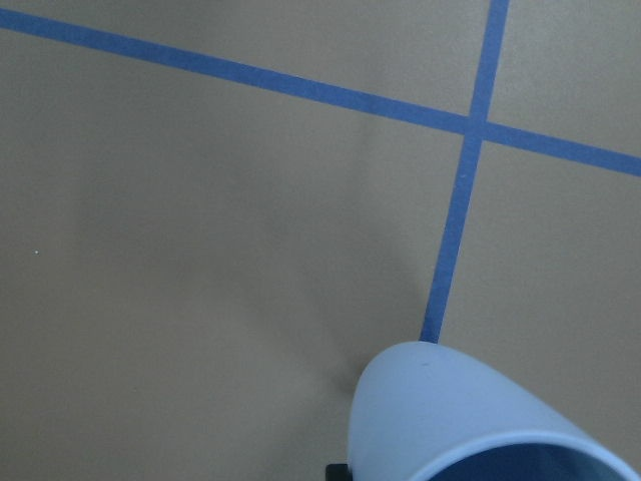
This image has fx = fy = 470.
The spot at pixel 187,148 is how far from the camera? Around 23.8 cm
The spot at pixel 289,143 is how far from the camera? Around 23.9 cm
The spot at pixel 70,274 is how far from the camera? Around 23.5 cm
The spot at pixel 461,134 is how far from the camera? Around 24.2 cm
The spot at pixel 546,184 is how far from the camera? Around 24.3 cm
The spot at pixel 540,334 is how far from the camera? Around 24.2 cm
